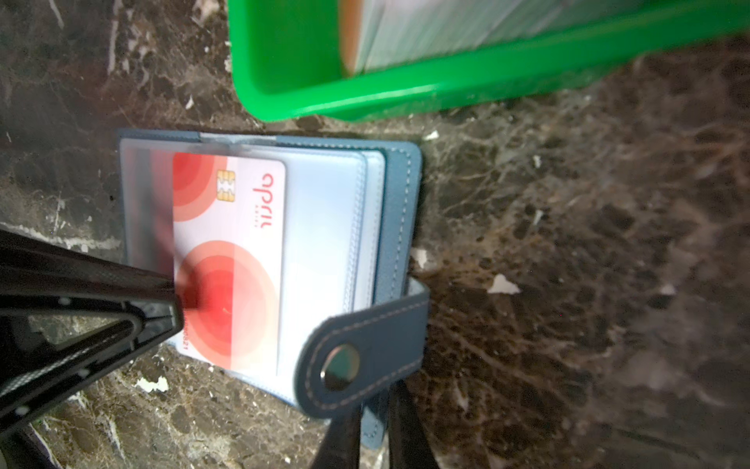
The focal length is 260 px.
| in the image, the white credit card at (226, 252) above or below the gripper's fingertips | above |
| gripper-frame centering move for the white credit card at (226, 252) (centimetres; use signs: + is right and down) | (-6, -4) |
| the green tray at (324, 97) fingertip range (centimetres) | 9 |
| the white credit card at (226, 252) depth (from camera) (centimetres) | 11 |
